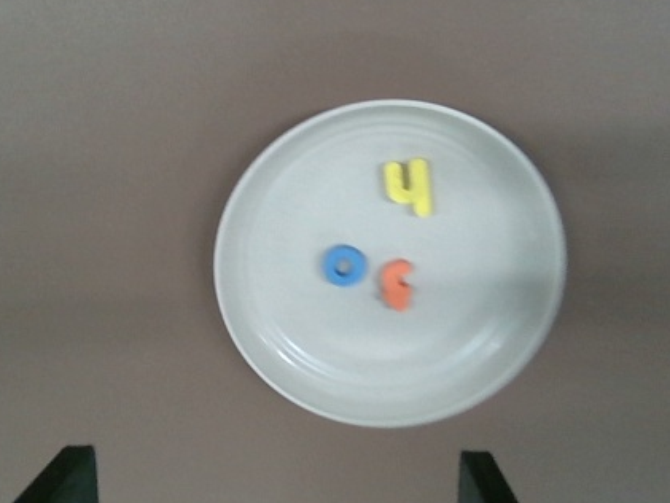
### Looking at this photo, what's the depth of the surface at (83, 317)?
387 millimeters.

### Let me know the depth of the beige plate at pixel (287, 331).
380 millimeters.

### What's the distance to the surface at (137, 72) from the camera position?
338 millimeters.

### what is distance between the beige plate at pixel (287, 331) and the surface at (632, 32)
258 millimeters.

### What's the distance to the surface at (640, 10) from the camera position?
327 millimeters.

